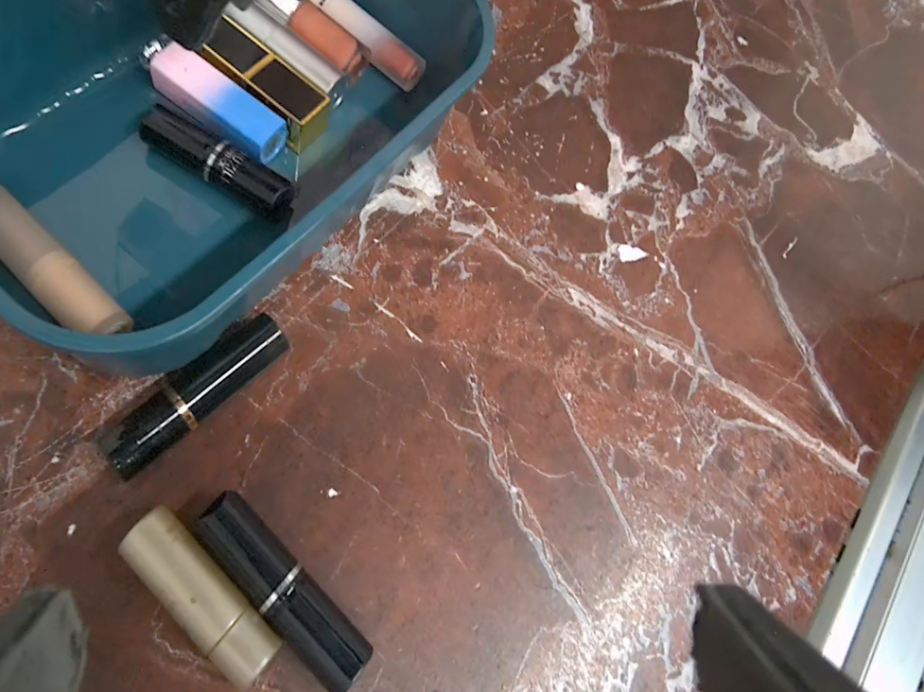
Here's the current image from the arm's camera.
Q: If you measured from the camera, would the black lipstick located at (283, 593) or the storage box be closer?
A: The black lipstick is nearer.
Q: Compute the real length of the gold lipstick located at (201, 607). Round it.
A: I make the gold lipstick located at (201, 607) about 6 centimeters.
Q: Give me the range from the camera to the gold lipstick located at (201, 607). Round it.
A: The gold lipstick located at (201, 607) sits about 22 centimeters away.
